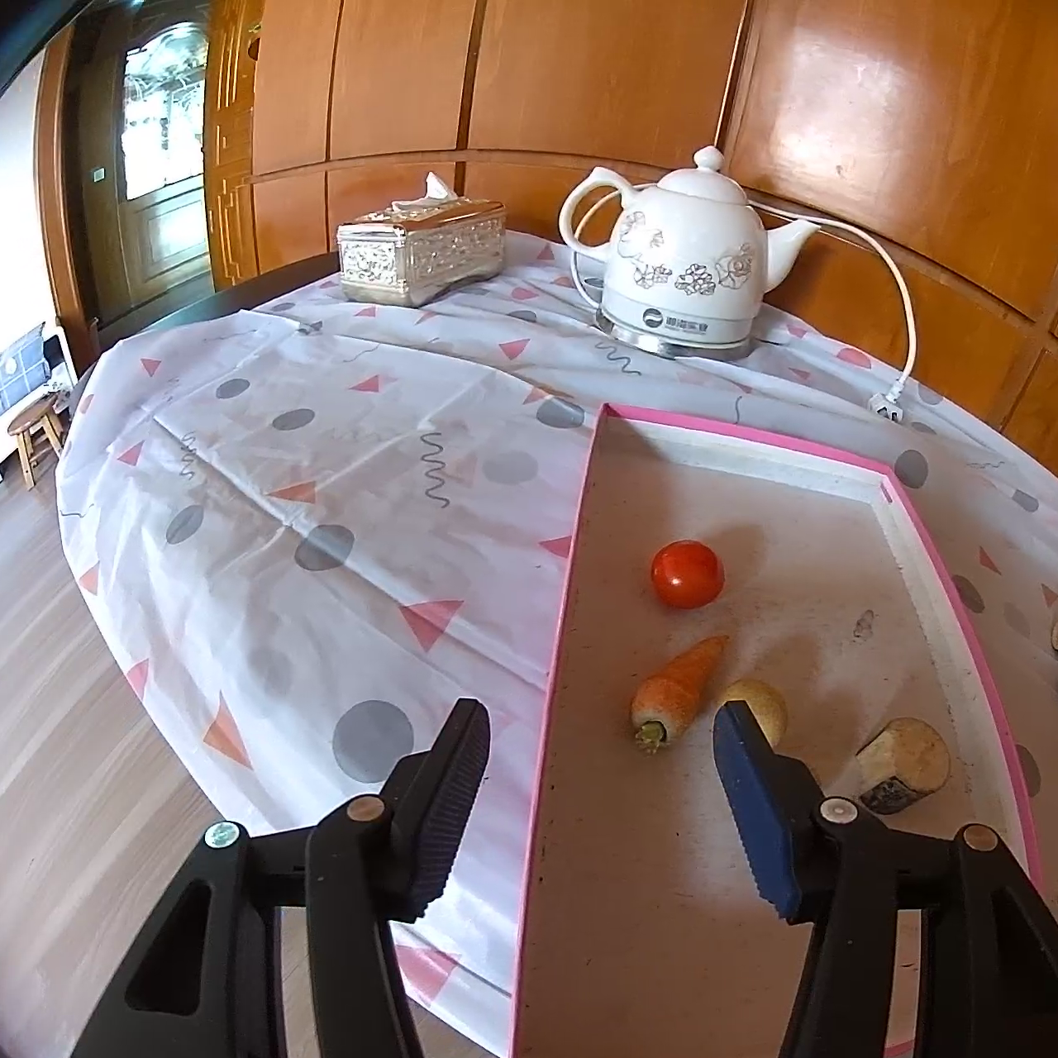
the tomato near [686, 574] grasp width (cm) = 3
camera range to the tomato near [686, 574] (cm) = 20
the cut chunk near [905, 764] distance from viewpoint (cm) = 15
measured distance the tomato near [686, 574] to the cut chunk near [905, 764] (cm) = 11
